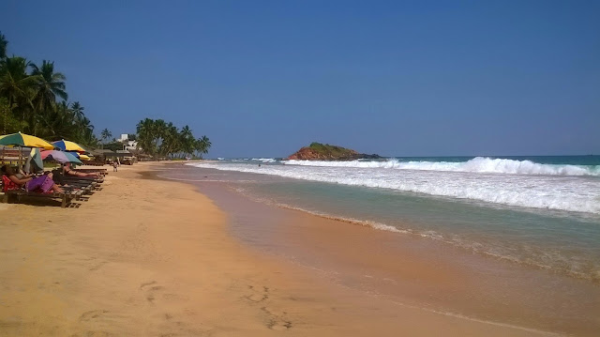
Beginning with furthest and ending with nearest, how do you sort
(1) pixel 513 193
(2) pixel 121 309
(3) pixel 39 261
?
(1) pixel 513 193, (3) pixel 39 261, (2) pixel 121 309

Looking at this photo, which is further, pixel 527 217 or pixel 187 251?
pixel 527 217

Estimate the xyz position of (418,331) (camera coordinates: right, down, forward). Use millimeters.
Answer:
(1066, 1466, 3709)

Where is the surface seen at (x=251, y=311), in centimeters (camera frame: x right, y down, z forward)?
(-47, 138, 399)

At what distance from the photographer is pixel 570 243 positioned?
7.56 metres

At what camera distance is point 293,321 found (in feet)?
12.4

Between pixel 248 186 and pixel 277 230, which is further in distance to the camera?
pixel 248 186

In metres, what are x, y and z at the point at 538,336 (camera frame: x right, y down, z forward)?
(2.13, 1.50, 3.69)

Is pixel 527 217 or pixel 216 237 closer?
pixel 216 237

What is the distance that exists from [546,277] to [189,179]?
2642cm

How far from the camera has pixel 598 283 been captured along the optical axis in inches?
210

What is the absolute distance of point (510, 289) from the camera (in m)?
5.07

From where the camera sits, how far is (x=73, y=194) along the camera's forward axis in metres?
10.8

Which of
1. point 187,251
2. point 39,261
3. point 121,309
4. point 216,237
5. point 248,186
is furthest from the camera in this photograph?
point 248,186

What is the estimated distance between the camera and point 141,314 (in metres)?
3.67

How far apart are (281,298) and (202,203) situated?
1019cm

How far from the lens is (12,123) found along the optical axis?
30.5m

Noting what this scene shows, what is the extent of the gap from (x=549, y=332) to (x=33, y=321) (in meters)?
4.48

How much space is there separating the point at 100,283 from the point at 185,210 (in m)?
7.43

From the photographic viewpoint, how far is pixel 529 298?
477 centimetres

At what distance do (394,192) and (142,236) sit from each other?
40.6 feet

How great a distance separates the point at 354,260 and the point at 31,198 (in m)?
9.08

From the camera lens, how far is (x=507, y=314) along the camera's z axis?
421 cm
